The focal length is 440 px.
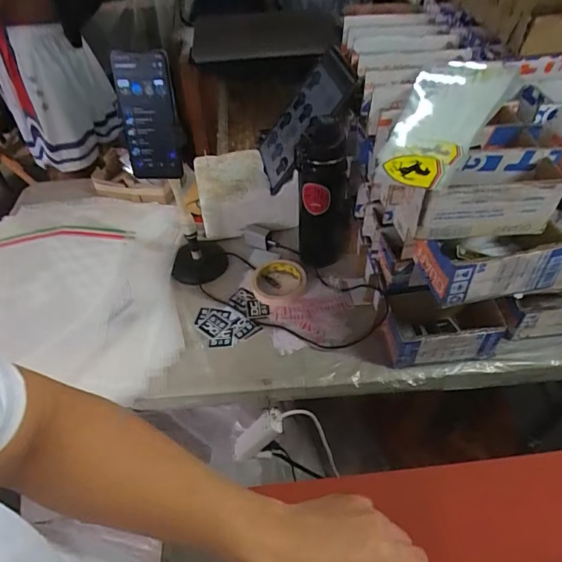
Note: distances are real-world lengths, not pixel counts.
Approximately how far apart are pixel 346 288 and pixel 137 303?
37.7 centimetres

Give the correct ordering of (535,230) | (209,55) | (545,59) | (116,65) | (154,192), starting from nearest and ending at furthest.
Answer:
(535,230) < (116,65) < (545,59) < (154,192) < (209,55)

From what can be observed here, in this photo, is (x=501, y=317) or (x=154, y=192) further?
(x=154, y=192)

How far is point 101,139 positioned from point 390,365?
1.666 metres

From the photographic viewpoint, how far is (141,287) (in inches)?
32.39

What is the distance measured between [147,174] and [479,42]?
57.7 cm

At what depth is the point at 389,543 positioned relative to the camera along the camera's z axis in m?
0.331

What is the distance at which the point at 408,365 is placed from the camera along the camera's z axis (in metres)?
0.679

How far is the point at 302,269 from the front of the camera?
812mm

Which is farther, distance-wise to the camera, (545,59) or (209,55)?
(209,55)

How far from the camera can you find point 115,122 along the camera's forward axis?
1.810 meters

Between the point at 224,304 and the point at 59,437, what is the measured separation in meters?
0.476

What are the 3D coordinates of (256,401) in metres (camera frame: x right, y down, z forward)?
(-0.038, 0.190, 0.695)

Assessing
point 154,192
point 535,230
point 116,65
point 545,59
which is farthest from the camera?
point 154,192

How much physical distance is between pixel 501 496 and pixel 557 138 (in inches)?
17.61

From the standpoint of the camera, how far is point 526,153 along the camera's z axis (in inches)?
19.56

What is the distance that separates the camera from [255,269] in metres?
0.840

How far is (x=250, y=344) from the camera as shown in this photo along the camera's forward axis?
734mm

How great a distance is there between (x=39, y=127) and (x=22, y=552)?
168.7 centimetres

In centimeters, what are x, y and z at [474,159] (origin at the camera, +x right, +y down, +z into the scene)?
(22.2, -14.0, 50.5)

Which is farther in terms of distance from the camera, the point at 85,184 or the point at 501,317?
the point at 85,184

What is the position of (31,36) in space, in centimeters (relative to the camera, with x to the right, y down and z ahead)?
(-85.1, -83.5, 150.3)

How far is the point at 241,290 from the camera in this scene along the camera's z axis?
0.811 metres
